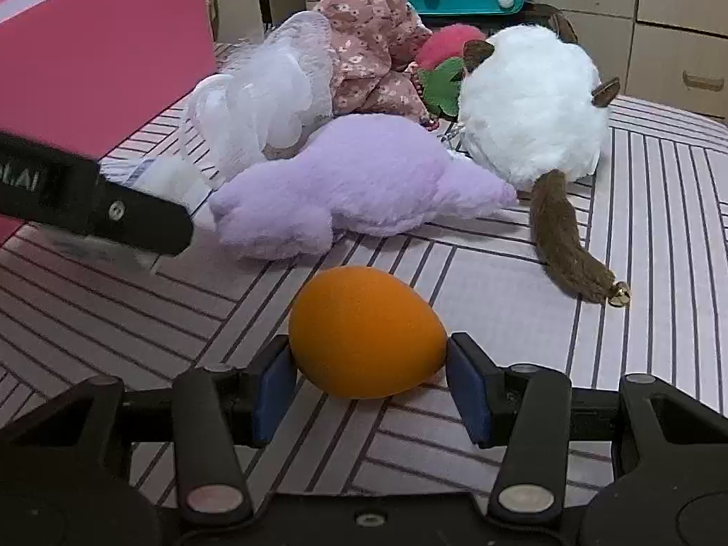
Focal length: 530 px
* **the orange egg-shaped sponge located at 367,337 grip opening:** 4.5 cm
* **the lilac plush located at 367,174 length:** 9.8 cm
* **distance camera to the lilac plush located at 367,174:** 20.2 cm
* **the orange egg-shaped sponge located at 367,337 range from camera:** 14.1 cm
